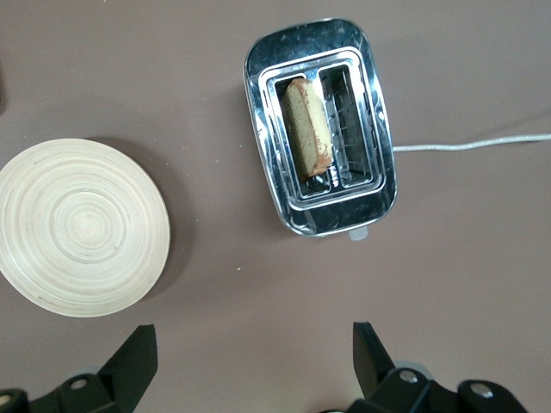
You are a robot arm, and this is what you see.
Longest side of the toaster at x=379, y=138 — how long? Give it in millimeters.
It's about 246 mm long.
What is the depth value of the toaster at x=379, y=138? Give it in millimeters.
Approximately 395 mm.
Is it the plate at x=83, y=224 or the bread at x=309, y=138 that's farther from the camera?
The plate, it's more distant.
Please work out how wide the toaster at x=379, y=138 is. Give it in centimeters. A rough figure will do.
Around 16 cm across.
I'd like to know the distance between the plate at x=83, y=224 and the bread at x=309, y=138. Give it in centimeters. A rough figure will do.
Somewhere around 43 cm.
